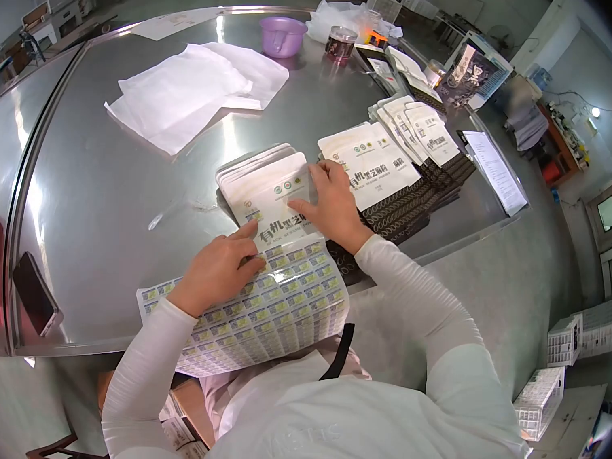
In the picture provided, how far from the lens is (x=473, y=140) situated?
0.659 m

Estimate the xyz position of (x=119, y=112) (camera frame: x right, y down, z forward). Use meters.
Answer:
(-0.436, -0.286, 0.421)

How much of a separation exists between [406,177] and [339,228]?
24.5 cm

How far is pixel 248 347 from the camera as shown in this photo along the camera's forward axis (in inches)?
13.13

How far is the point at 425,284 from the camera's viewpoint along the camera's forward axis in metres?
0.307

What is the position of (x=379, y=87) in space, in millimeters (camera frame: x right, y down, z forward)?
(230, -432, 647)

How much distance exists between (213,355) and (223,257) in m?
0.155

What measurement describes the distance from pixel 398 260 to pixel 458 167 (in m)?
0.376

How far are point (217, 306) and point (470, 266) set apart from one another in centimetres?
155.5

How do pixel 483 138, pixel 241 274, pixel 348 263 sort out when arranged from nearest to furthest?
1. pixel 241 274
2. pixel 348 263
3. pixel 483 138

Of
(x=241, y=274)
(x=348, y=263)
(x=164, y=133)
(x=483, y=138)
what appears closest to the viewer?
(x=241, y=274)

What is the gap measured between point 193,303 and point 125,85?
634 millimetres

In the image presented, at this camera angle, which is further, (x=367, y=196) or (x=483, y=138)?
(x=483, y=138)

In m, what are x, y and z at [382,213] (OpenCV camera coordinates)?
(0.138, -0.029, 0.433)

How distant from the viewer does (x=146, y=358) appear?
0.201 metres

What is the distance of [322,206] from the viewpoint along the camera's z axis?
355 mm

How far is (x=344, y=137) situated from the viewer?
0.466 metres

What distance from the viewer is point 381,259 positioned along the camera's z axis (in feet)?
1.059

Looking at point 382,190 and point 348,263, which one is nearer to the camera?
point 348,263

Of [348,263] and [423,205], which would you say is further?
[423,205]

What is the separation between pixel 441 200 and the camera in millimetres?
499

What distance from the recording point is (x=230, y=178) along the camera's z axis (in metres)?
0.364

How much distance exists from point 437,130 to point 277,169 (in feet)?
1.536
